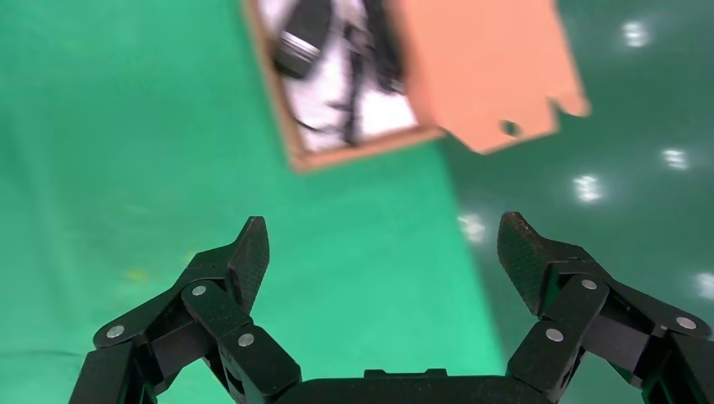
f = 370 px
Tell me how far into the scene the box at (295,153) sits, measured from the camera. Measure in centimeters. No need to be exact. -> ~42 cm
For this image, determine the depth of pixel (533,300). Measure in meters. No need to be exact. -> ~0.12 m
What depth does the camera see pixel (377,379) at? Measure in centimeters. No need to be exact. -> ~7 cm
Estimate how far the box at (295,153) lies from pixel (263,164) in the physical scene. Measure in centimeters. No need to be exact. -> ~4 cm
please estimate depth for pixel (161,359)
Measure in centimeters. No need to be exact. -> ~9 cm
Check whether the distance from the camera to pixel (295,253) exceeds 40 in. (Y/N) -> N
